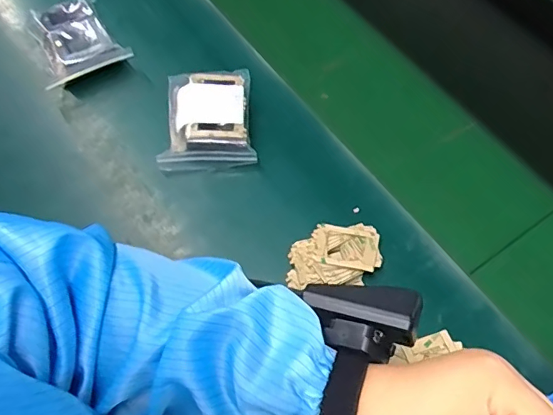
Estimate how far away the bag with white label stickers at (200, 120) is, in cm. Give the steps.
Endpoints: (204, 72), (204, 169)
True size: about 9.4 cm
Size in pixels = 169 - 72 = 97 px
Focal length: about 480 px
Depth = focal length * true size / size in pixels = 480 * 9.4 / 97 = 46.5 cm
